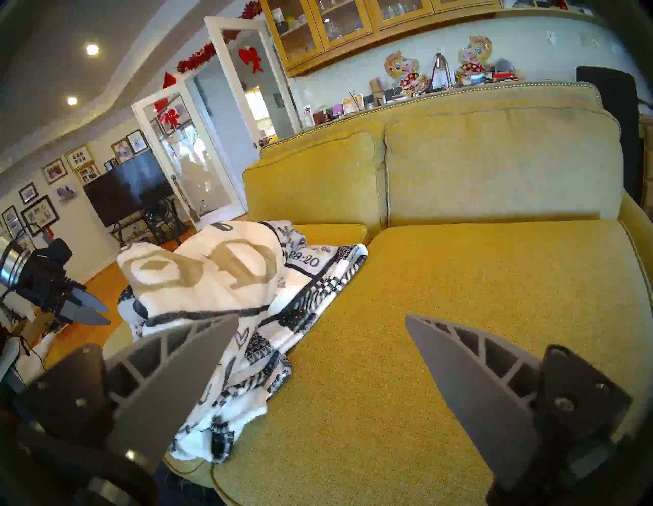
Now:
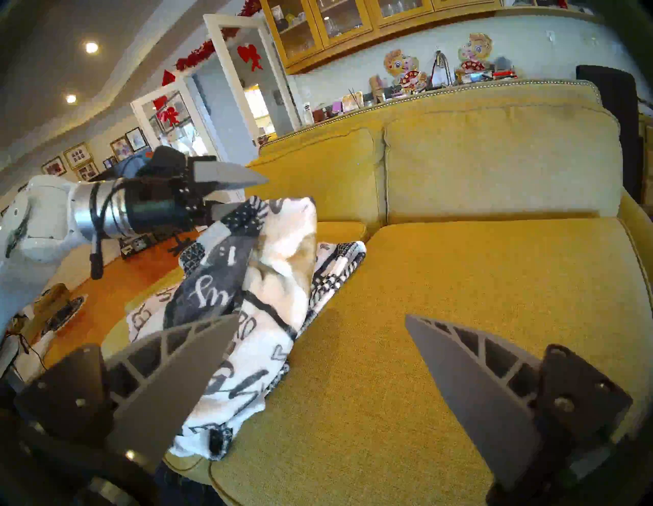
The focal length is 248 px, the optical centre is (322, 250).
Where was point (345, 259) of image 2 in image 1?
[346, 262]
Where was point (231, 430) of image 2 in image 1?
[232, 433]
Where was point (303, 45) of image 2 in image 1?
[304, 48]
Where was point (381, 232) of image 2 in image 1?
[382, 235]
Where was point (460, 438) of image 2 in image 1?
[462, 441]
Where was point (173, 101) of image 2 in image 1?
[174, 103]
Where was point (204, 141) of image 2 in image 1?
[205, 143]
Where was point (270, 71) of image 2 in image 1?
[271, 73]
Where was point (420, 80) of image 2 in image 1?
[420, 82]
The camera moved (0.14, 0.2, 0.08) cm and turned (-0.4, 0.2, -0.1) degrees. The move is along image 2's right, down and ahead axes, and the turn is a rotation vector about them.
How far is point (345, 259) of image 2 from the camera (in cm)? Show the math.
Same point in image 1: (346, 262)
Lens distortion: small
Corrected for the turn = (346, 262) rotated by (0.4, -0.2, 0.1) degrees = (345, 260)
Shift in y = 260 − 259 = 1 px, too small to triangulate
Estimated depth ≈ 50.9 cm
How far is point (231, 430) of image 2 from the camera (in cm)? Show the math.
Same point in image 1: (232, 433)
Lens distortion: too large to triangulate
Estimated depth ≈ 27.9 cm
